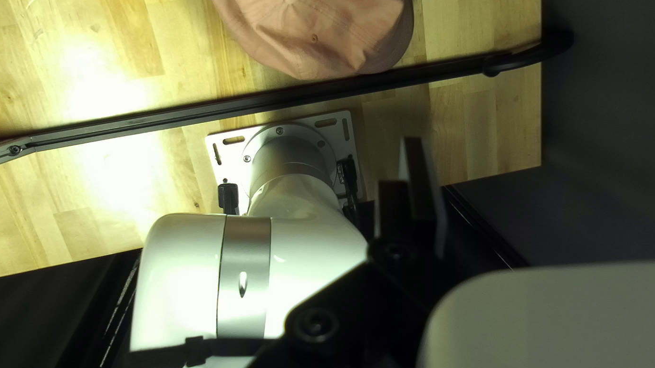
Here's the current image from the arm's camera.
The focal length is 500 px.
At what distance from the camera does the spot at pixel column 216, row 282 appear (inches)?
It's roughly 14.5 in from the lens.
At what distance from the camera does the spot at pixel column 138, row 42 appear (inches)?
It's roughly 23.6 in from the lens.
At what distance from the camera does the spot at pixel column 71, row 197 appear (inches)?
It's roughly 26.1 in from the lens.
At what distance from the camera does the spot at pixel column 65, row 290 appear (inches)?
It's roughly 50.0 in from the lens.
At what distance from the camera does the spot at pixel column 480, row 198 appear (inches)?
It's roughly 41.0 in from the lens.
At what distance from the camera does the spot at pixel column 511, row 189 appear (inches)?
It's roughly 34.6 in from the lens.
